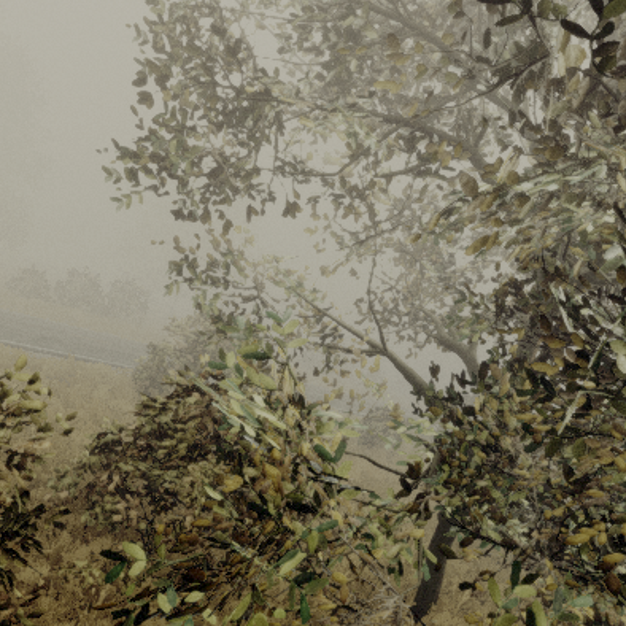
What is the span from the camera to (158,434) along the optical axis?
6708mm

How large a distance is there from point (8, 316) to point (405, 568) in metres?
18.9

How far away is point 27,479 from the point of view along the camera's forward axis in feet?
13.3

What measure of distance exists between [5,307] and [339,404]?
58.2ft

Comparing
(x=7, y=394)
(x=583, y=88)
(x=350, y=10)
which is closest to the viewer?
(x=583, y=88)

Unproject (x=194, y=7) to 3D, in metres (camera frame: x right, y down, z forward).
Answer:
(-1.47, -3.76, 6.95)

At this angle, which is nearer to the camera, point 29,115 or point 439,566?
point 439,566

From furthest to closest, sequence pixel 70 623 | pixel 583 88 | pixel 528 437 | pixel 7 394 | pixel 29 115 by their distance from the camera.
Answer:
1. pixel 29 115
2. pixel 70 623
3. pixel 528 437
4. pixel 7 394
5. pixel 583 88

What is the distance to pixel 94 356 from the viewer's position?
1908 centimetres

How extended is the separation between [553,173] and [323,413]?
2457 mm

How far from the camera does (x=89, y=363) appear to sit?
1783 centimetres

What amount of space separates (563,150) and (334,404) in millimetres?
26476

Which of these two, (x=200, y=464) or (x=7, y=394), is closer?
(x=7, y=394)

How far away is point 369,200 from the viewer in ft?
24.7

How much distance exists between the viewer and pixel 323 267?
7.67 m

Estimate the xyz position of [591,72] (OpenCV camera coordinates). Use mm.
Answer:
(2019, -1701, 3871)

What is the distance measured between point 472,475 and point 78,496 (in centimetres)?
546

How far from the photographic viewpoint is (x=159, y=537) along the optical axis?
3.57 metres

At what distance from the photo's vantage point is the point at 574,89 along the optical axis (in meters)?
3.20

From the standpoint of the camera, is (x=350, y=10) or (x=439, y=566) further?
(x=350, y=10)

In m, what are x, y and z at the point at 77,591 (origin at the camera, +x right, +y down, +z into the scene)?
(-2.65, 3.16, 5.43)

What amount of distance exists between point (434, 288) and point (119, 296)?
2714cm
